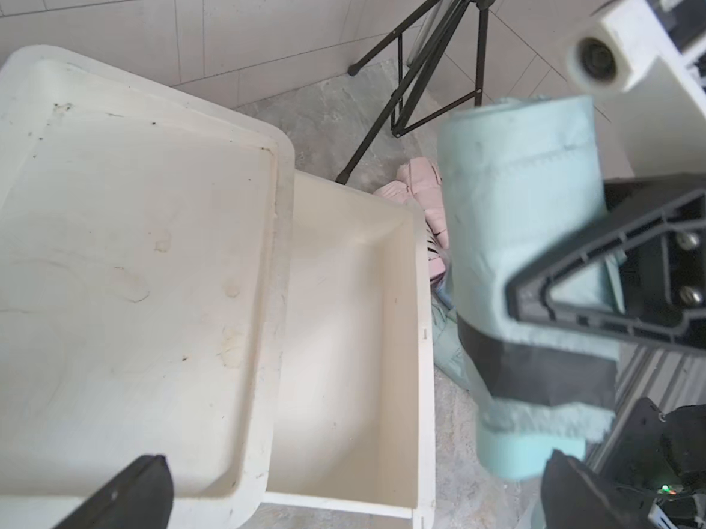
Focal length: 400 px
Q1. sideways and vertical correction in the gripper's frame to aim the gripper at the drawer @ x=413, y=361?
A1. 4.4 cm to the right, then 13.7 cm down

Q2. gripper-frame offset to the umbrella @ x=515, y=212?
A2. 6.6 cm to the right, then 2.2 cm up, then 9.2 cm forward

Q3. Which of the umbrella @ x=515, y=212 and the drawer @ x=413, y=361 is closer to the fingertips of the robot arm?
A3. The umbrella

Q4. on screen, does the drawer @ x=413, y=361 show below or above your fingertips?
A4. Above

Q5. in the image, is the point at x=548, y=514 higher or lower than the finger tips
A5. Lower

